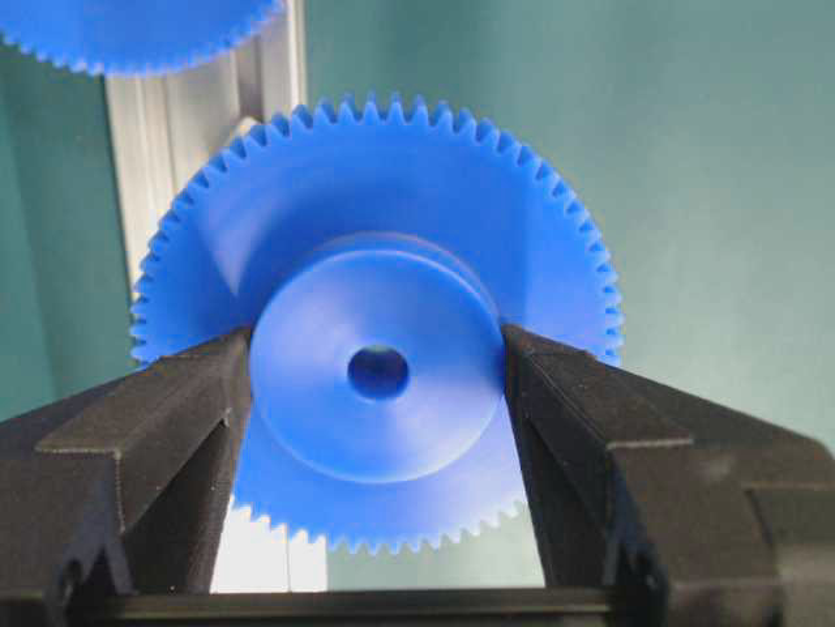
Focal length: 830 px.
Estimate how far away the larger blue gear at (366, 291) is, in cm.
17.1
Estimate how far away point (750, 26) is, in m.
0.284
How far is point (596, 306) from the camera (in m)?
0.169
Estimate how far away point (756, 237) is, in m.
0.312
